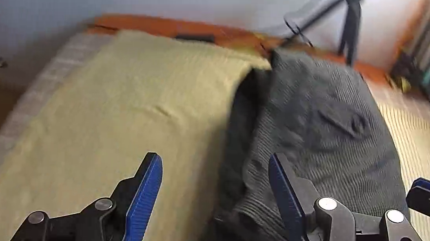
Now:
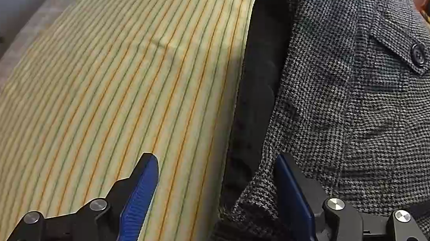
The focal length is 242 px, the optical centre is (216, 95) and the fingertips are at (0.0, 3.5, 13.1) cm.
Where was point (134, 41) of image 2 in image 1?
[142, 104]
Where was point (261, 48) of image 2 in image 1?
[238, 125]
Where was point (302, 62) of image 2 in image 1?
[265, 134]
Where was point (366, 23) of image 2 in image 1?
[316, 103]
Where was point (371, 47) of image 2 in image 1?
[318, 122]
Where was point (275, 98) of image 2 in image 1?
[245, 158]
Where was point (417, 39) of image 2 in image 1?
[359, 111]
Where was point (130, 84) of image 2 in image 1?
[139, 139]
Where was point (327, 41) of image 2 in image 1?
[285, 118]
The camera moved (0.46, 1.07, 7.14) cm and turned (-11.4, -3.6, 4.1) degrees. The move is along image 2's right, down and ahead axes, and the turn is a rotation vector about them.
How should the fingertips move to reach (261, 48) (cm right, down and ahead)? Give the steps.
Match in image 1: (238, 125)
Lens distortion: small
With the camera's turn undone = (238, 125) rotated by (11.4, 3.6, -4.1) degrees = (254, 75)
Disparity in y = 75 - 48 = 27 px
Pixels from centre = 75 - 95 = -20 px
Depth = (focal length · move down - pixels from centre · move ahead) / disparity = (242 · 1.07 - (-20) · 7.14) / 27 = (258.94 - (-142.8)) / 27 = 401.74 / 27 = 14.9 cm
Right of the camera = (x - centre x) · depth / focal length = (261 - 216) · 14.9 / 242 = 2.8 cm
Down from the camera = (y - centre y) · depth / focal length = (48 - 95) · 14.9 / 242 = -2.9 cm
Offset = (right, down, depth) - fingertips = (2.8, -2.9, 14.9) - (0.0, 3.5, 13.1) = (2.8, -6.4, 1.8) cm
Is that point where the fingertips would close? no
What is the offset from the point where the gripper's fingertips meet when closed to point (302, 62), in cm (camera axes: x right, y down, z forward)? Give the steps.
Match in image 1: (265, 134)
Lens distortion: too large to triangulate
Depth ≈ 14.2 cm
Right of the camera ≈ 5.3 cm
Down from the camera ≈ -2.0 cm
Offset = (right, down, depth) - fingertips = (5.3, -2.0, 14.2) - (0.0, 3.5, 13.1) = (5.3, -5.5, 1.1) cm
Is that point where the fingertips would close? no
